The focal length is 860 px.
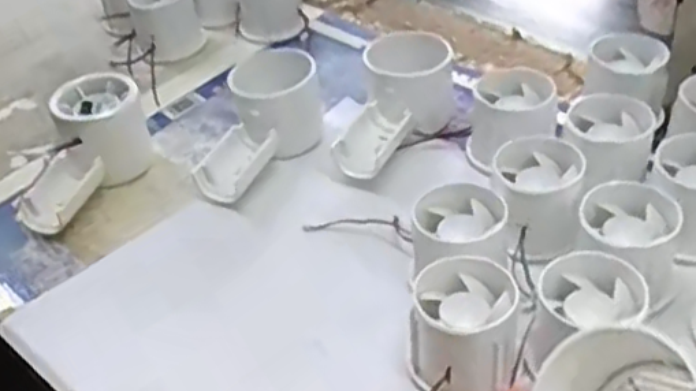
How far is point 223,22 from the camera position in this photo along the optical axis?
28.83 inches

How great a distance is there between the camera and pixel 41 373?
0.469 m

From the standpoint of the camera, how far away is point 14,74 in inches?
28.68

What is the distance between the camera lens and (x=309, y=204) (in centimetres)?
54.8

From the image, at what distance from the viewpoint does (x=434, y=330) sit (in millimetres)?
405

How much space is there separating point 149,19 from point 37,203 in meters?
0.216

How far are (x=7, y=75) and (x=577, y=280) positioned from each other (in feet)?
1.720

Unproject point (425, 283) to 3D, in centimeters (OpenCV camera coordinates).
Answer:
(3.9, 4.4, 42.7)

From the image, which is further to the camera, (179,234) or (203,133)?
(203,133)

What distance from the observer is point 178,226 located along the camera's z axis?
0.536 metres

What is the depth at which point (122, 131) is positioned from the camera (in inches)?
22.33

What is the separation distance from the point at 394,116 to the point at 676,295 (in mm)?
217

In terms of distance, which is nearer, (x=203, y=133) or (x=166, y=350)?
(x=166, y=350)

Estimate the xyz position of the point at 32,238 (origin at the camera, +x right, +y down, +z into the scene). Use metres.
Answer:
(-0.197, 0.027, 0.534)

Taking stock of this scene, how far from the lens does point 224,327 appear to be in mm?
506

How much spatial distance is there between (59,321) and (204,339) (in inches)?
3.32

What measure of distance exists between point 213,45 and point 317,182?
22.2 centimetres

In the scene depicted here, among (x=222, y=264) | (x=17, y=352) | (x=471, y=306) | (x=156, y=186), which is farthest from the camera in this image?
(x=156, y=186)

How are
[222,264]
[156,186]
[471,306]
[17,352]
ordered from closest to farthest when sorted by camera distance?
[471,306] → [17,352] → [222,264] → [156,186]

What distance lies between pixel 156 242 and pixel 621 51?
0.333 m

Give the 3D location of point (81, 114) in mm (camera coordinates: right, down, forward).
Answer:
(-175, -53, 562)

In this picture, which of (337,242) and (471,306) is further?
(337,242)

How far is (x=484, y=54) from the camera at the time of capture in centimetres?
67.4
